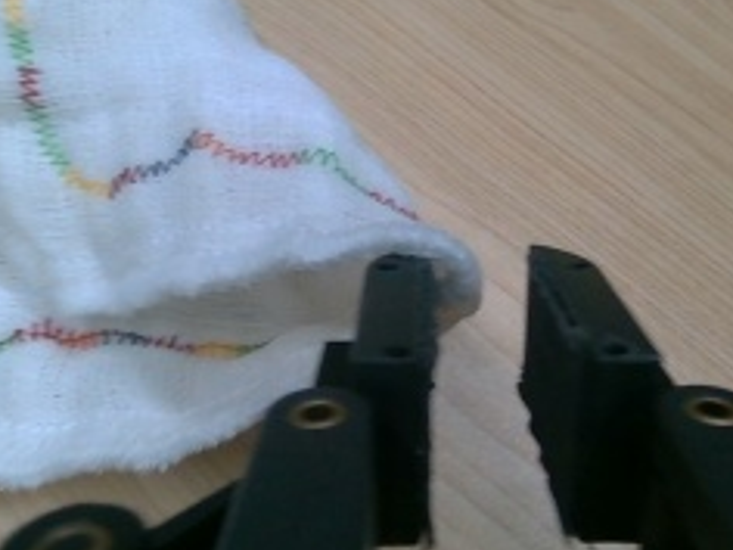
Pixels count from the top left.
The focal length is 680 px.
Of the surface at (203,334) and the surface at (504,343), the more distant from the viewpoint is the surface at (504,343).
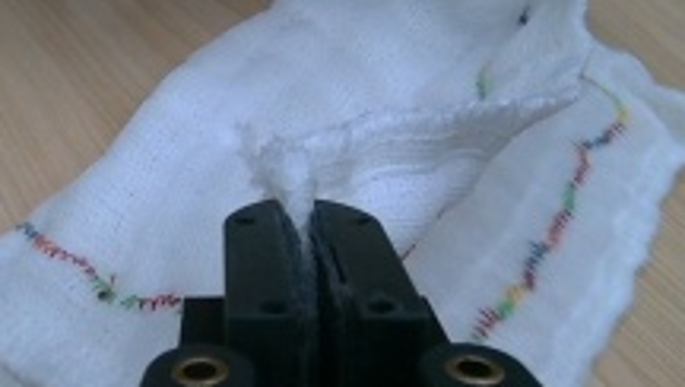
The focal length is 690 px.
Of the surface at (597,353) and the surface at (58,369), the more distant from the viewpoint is the surface at (597,353).
